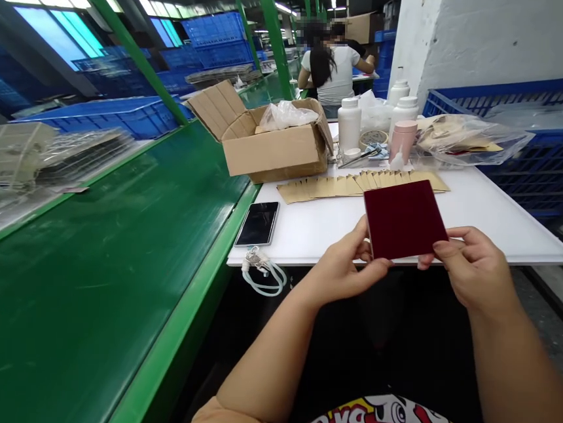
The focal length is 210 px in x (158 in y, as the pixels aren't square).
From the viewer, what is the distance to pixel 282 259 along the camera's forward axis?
0.396 metres

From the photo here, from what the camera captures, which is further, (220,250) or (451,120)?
(451,120)

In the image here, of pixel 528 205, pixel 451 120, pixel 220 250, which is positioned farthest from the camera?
pixel 528 205

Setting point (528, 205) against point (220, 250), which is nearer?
point (220, 250)

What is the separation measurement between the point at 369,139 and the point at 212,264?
673 millimetres

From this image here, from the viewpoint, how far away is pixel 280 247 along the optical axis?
415 mm

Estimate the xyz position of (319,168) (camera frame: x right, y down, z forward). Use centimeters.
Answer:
(10.3, -15.4, 56.3)

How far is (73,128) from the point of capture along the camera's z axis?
1.238 metres

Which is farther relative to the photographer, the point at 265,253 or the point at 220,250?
the point at 220,250

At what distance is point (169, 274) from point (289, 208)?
0.297m

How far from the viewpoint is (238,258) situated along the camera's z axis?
42.2cm

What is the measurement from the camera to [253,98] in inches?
92.65

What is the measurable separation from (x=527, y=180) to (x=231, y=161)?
0.908 m

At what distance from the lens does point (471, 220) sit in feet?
1.062

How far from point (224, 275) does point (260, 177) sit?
353 millimetres

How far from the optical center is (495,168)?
0.568 meters

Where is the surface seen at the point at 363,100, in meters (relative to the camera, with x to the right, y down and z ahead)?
(0.267, -0.479, 0.668)

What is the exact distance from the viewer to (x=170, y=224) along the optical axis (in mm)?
584

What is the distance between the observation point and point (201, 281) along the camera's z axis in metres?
0.406

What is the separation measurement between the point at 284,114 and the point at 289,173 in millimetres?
224

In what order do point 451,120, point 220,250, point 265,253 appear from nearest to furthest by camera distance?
point 265,253 → point 220,250 → point 451,120

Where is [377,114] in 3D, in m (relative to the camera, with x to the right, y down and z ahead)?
(0.301, -0.406, 0.638)

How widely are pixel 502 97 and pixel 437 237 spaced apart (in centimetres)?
119.5
